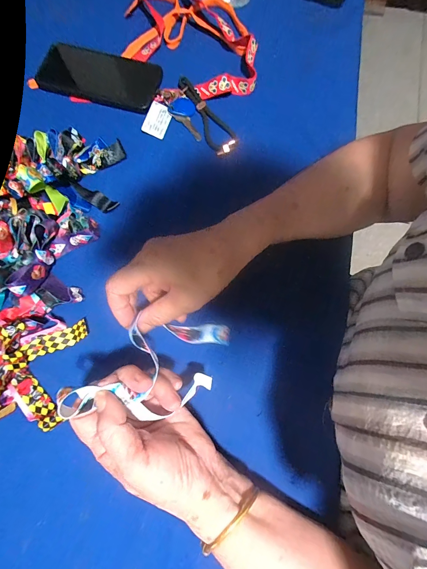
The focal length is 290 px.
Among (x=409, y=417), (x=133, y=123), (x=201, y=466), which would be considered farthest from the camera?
(x=133, y=123)

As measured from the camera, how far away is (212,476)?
0.788 ft

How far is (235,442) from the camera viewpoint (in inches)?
11.90

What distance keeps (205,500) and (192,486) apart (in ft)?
0.060

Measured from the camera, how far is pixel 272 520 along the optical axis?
24.7 cm

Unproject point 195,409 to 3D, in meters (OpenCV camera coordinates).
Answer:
(-0.020, 0.135, 0.309)

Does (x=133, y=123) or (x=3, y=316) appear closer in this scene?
(x=3, y=316)

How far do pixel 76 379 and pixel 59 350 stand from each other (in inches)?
1.51

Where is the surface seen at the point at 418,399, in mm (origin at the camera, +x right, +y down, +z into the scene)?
(120, 67, 168)

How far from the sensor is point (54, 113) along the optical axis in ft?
1.317

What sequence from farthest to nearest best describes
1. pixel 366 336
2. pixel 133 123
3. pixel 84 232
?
1. pixel 133 123
2. pixel 84 232
3. pixel 366 336

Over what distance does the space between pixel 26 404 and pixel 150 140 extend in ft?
1.152

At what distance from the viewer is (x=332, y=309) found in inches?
13.93

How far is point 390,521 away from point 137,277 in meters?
0.232

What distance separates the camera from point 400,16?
1712mm

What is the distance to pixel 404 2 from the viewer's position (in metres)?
1.694

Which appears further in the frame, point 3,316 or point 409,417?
point 3,316

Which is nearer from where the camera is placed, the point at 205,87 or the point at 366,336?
the point at 366,336

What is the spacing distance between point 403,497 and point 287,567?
141 mm

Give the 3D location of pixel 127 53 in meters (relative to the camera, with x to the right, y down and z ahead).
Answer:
(-0.141, -0.378, 0.470)

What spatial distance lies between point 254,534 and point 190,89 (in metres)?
0.508

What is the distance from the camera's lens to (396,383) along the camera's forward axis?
0.588 feet

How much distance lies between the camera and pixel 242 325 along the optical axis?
34.6 centimetres
